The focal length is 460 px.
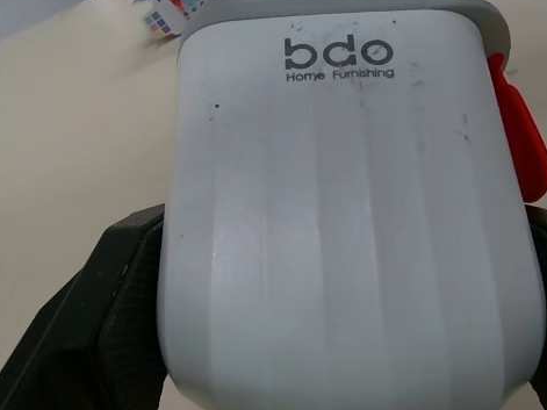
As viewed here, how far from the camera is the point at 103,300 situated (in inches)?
2.51

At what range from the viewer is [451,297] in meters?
0.062

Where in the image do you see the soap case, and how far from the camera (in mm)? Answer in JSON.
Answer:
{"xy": [347, 235], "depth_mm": 66}

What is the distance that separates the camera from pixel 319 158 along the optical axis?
7.1 cm

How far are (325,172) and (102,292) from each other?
0.036 metres

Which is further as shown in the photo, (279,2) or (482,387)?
(279,2)

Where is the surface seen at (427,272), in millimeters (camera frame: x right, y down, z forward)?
(22, 9, 63)

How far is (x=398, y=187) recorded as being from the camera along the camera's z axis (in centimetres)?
6.8

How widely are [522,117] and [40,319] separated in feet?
0.298

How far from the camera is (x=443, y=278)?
63mm

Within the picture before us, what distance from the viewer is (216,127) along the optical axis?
0.078 metres

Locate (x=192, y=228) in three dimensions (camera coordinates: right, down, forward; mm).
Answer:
(-13, 4, 72)

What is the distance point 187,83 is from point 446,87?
0.047 metres

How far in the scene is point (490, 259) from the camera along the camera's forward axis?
65 millimetres

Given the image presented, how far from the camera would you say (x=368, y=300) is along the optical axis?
6.3 centimetres

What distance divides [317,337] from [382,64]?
0.046m
